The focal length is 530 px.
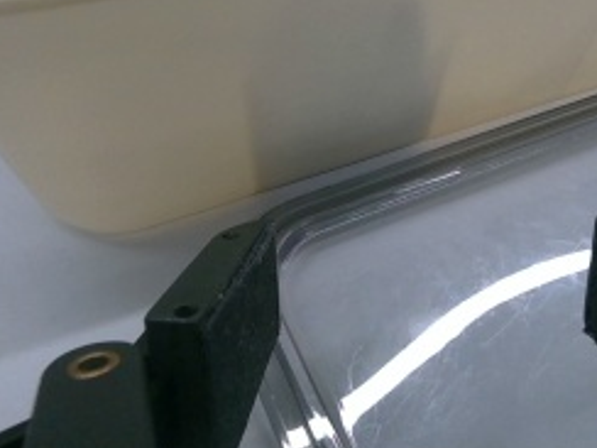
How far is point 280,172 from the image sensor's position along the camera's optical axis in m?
0.156

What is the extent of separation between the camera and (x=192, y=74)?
117mm

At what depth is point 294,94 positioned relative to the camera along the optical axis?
133 millimetres

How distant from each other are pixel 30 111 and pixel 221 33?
41mm

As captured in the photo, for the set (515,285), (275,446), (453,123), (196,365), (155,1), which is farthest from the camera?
(453,123)

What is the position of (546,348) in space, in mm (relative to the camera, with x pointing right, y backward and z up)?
(65, -132, -33)

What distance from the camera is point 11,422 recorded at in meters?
0.130

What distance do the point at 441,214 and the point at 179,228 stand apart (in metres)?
0.077

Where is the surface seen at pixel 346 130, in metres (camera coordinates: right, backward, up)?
(0.014, -0.151, 0.026)

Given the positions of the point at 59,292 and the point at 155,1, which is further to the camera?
the point at 59,292

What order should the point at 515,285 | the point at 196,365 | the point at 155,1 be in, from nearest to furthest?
the point at 196,365 → the point at 155,1 → the point at 515,285

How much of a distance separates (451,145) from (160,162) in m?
0.091

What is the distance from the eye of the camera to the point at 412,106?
0.502ft

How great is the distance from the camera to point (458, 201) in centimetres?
16.2

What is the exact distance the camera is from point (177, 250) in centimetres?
15.5

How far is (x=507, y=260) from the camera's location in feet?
0.487

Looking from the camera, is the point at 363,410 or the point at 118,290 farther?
the point at 118,290

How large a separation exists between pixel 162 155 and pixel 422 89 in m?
0.072

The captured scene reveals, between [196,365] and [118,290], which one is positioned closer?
[196,365]

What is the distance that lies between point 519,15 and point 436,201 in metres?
0.058

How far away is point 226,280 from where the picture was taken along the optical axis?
0.079 metres

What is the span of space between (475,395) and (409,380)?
1.7 cm

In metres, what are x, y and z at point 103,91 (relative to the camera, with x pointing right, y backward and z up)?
(-0.039, -0.114, 0.027)
